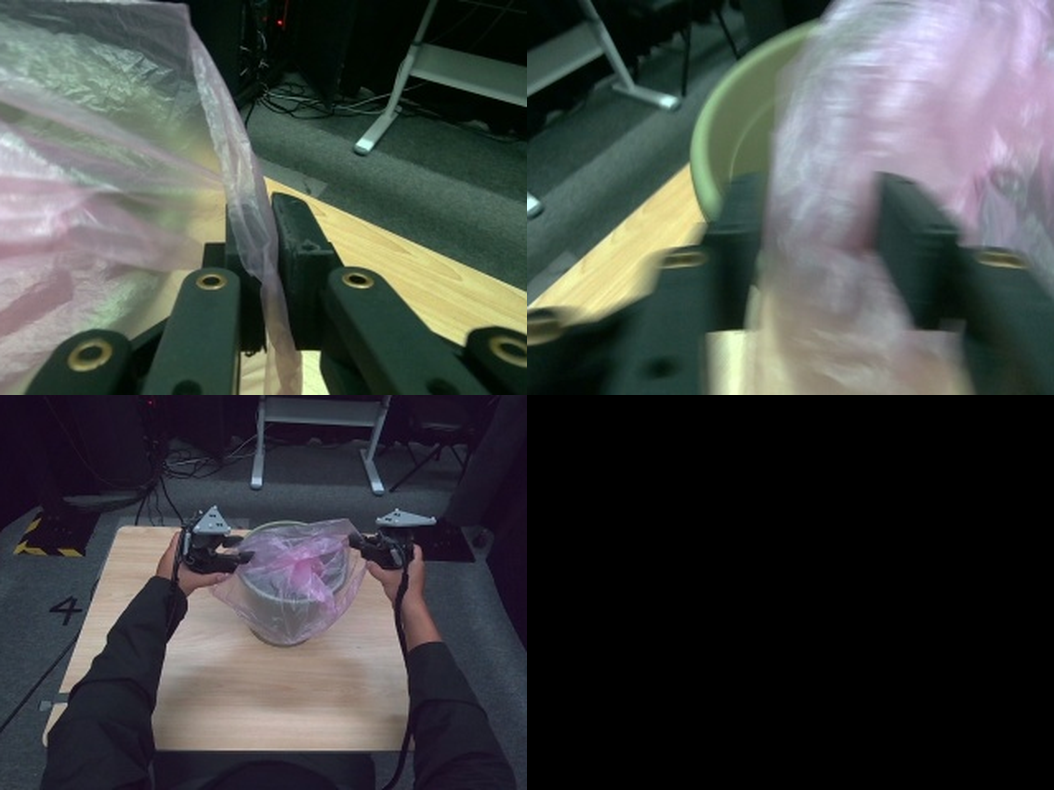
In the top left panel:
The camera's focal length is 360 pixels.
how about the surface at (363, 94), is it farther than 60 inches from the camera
yes
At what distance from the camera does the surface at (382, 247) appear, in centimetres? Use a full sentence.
Looking through the camera, the surface at (382, 247) is about 37.7 centimetres away.
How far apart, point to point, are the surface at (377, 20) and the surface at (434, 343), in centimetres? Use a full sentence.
A straight line from the surface at (377, 20) to the surface at (434, 343) would be 185.1 centimetres long.
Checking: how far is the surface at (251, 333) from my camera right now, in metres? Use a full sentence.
From where the picture was taken, the surface at (251, 333) is about 0.082 metres away.
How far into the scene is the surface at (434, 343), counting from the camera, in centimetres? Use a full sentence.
From the viewpoint of this photo, the surface at (434, 343) is 5.6 centimetres away.
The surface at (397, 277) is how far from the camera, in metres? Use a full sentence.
Along the camera's viewing axis, the surface at (397, 277) is 0.352 metres out.
